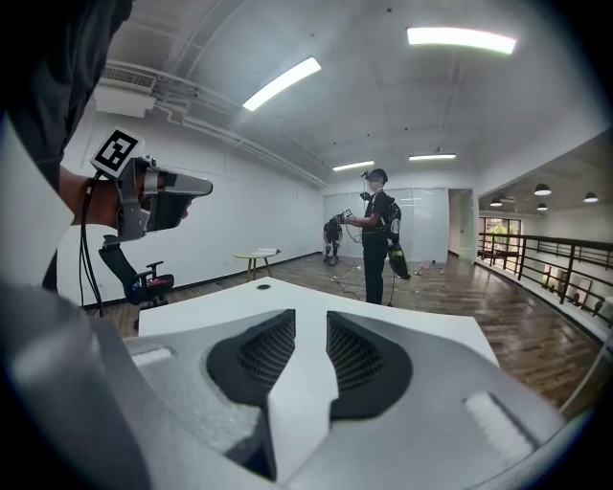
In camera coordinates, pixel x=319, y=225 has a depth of 5.18 m.
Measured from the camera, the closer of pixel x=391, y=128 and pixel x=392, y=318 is pixel x=392, y=318.
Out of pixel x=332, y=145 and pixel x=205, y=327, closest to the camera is pixel x=205, y=327.
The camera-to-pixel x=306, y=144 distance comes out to 3.58 m.
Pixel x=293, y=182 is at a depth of 3.93 m.
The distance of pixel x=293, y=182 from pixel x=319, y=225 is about 1.82 m.
